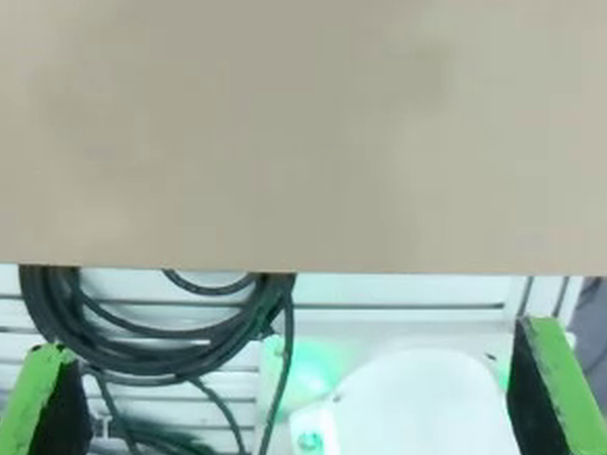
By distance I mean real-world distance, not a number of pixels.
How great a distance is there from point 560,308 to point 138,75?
39.2 cm

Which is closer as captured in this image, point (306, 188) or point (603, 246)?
point (306, 188)

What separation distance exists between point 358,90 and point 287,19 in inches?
1.60

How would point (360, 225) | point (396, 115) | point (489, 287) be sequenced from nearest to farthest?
point (396, 115) → point (360, 225) → point (489, 287)

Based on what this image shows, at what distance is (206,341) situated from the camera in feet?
1.70

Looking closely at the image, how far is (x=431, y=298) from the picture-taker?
1.723 feet

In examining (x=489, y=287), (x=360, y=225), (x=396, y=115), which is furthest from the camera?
(x=489, y=287)

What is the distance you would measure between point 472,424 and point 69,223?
31.7 centimetres

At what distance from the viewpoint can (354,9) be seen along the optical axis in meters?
0.28

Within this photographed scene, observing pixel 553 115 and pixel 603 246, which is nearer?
pixel 553 115

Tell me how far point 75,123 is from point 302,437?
33.7cm

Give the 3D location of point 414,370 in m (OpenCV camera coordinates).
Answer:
(0.079, 0.103, 0.529)

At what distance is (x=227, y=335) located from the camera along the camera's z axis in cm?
51.5

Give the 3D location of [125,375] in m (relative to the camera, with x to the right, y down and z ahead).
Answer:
(-0.126, 0.106, 0.521)

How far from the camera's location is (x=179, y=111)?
0.29 metres

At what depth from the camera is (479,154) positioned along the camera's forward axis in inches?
12.38

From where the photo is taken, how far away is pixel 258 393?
54.8 cm

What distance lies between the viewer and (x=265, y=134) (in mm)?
300

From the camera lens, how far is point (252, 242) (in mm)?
323

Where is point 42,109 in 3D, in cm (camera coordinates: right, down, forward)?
(-10.3, -4.6, 28.4)

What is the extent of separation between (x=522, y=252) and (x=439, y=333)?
0.21 meters

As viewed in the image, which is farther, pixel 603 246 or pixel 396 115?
pixel 603 246

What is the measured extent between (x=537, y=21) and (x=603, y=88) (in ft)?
0.15
